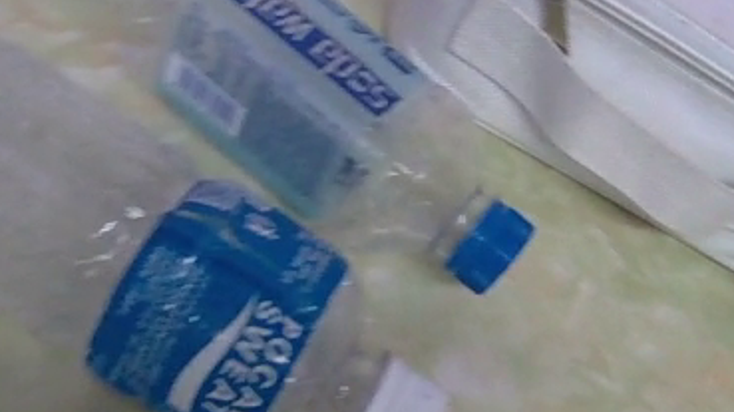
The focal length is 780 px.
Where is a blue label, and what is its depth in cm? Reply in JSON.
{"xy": [209, 319], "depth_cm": 18.5}
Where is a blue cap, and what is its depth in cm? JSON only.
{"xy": [502, 231], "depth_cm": 26.8}
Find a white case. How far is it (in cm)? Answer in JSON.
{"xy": [631, 10], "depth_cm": 29.8}
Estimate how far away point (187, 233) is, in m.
0.188
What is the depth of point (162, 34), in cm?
26.7
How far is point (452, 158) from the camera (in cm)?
26.0
